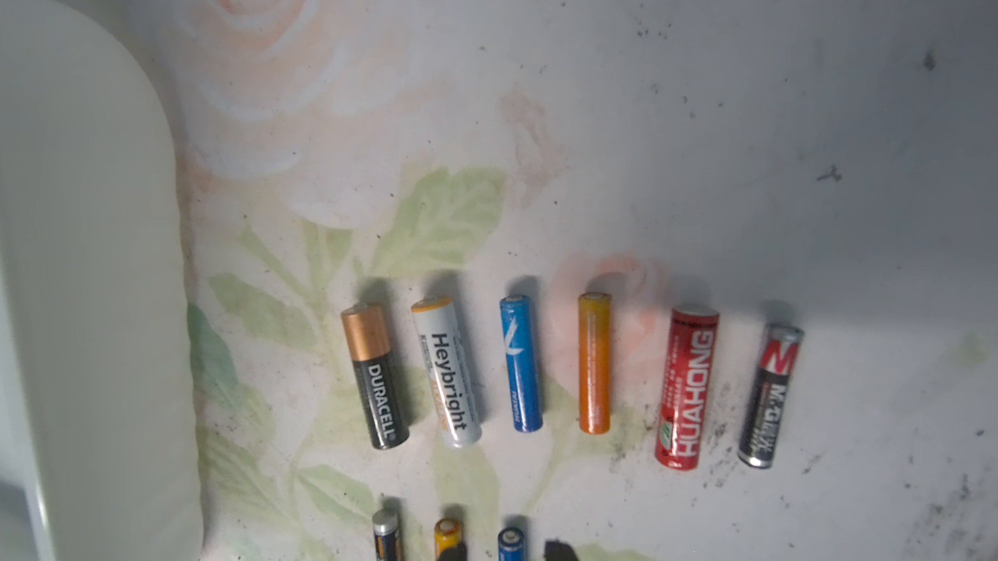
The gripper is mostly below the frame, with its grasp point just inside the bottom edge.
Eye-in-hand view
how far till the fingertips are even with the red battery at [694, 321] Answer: 5.3cm
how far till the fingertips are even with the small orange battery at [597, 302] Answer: 6.1cm
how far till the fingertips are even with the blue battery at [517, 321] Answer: 6.3cm
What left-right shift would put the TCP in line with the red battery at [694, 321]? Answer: Right: 5.8cm
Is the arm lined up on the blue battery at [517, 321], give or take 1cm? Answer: No
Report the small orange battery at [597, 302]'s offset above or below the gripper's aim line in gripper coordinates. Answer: Up: 2.7cm
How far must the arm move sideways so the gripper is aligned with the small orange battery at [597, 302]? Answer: Right: 3.1cm
